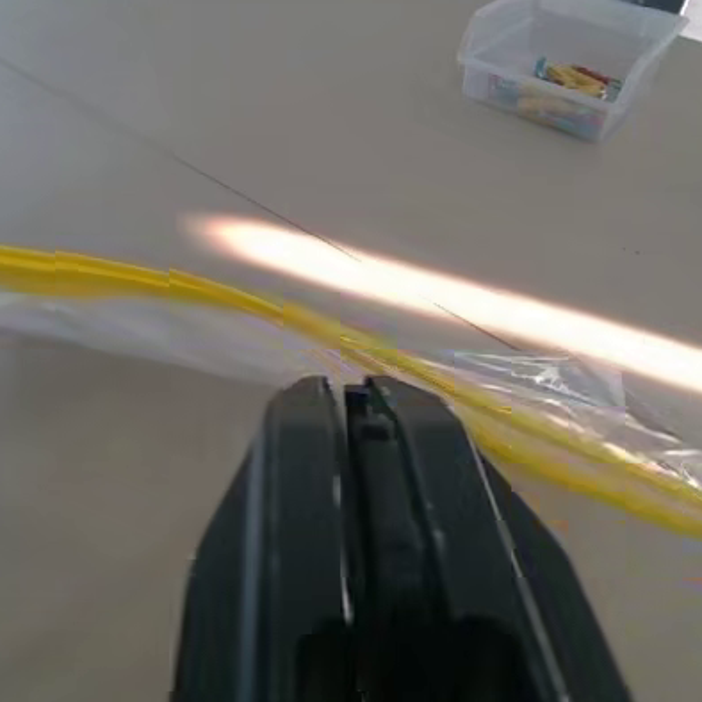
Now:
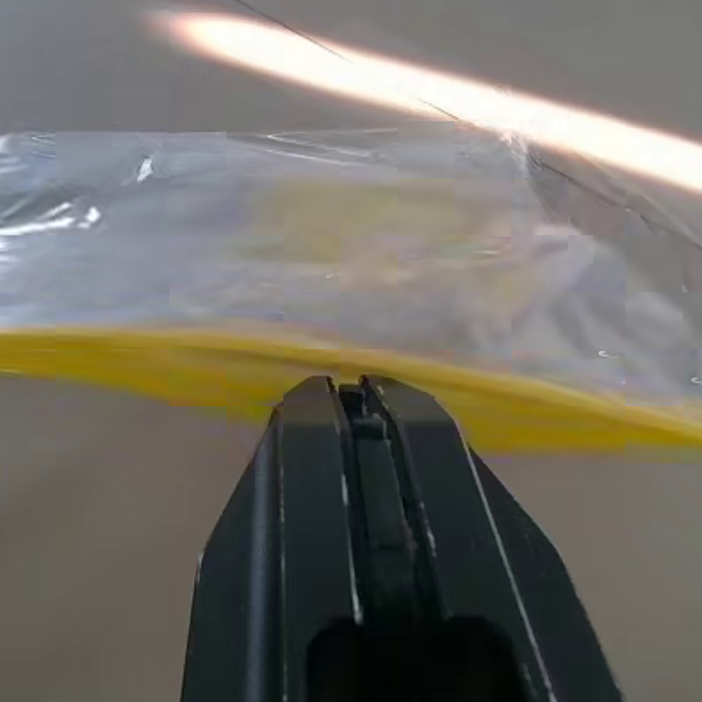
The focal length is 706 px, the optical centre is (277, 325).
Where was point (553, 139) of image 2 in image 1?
[540, 335]
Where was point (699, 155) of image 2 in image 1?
[666, 348]
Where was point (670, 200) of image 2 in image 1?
[644, 391]
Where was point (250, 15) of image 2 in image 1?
[273, 220]
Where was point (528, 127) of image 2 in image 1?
[518, 323]
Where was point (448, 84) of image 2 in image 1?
[446, 284]
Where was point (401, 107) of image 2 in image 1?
[408, 306]
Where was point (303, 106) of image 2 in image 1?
[323, 305]
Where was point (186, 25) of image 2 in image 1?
[219, 230]
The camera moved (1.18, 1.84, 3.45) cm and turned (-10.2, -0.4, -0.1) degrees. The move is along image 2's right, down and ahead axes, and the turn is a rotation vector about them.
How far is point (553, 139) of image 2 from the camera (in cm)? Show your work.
Same point in image 1: (540, 335)
Lens distortion: small
Without the rotation = (540, 335) rotated by (10.2, 0.4, 0.1) degrees = (549, 209)
Parallax in y = 209 - 139 = 70 px
Pixels from centre = 209 - 325 = -116 px
Depth = (focal length * move down - pixels from centre * move ahead) / parallax = (706 * 1.84 - (-116) * 3.45) / 70 = (1299.04 - (-400.2)) / 70 = 1699.24 / 70 = 24.3 cm
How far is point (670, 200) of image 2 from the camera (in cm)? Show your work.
Same point in image 1: (644, 391)
Lens distortion: small
Without the rotation = (644, 391) rotated by (10.2, 0.4, 0.1) degrees = (650, 266)
Parallax in y = 266 - 200 = 66 px
Pixels from centre = 266 - 325 = -59 px
Depth = (focal length * move down - pixels from centre * move ahead) / parallax = (706 * 1.84 - (-59) * 3.45) / 66 = (1299.04 - (-203.55)) / 66 = 1502.59 / 66 = 22.8 cm
